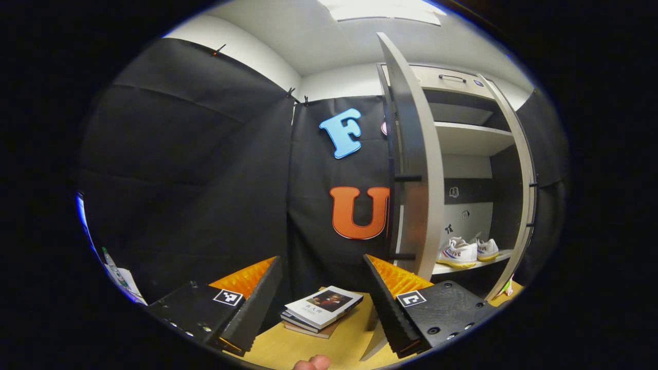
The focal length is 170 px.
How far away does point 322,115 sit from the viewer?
1004mm

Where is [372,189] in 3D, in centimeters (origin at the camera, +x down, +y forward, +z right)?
(1.2, 82.6, 23.3)

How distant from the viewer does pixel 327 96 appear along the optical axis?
138.5 centimetres

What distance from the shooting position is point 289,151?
36.17 inches

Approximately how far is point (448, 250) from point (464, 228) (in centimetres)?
26.3

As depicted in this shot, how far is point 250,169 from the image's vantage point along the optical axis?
686mm

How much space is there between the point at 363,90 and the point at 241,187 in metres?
1.40

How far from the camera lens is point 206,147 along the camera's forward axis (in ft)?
1.60

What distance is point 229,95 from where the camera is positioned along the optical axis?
0.52m

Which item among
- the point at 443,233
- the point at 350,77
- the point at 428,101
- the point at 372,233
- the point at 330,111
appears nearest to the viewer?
the point at 428,101

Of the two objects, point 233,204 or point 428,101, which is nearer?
point 428,101

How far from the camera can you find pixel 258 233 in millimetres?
701

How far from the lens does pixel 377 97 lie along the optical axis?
0.92 metres

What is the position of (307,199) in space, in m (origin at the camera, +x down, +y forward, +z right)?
(0.079, 0.910, -0.110)

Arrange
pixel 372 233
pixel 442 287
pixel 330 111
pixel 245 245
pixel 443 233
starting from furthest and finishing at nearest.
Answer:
1. pixel 330 111
2. pixel 372 233
3. pixel 245 245
4. pixel 443 233
5. pixel 442 287

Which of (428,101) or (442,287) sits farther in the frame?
(428,101)

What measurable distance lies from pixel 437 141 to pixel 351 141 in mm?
841

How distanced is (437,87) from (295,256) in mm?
1139

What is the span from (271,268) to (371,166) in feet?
2.71

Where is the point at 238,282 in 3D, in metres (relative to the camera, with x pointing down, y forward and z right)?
(0.078, 0.086, -0.064)

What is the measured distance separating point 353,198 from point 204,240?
0.74 m

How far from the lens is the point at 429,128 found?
13.0cm

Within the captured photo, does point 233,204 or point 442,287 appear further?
point 233,204
